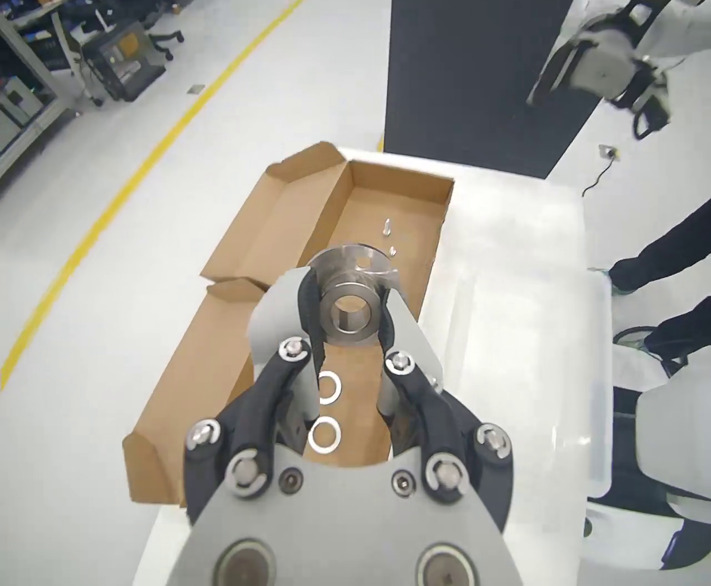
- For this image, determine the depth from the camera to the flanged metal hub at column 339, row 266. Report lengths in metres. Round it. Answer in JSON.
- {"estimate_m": 0.13}
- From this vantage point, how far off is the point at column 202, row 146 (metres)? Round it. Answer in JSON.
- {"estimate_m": 1.74}
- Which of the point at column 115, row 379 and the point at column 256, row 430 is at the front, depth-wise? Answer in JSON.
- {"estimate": "point at column 256, row 430"}
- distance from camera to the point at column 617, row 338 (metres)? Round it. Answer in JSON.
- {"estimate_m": 1.05}
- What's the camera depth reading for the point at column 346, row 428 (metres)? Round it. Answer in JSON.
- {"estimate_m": 0.40}
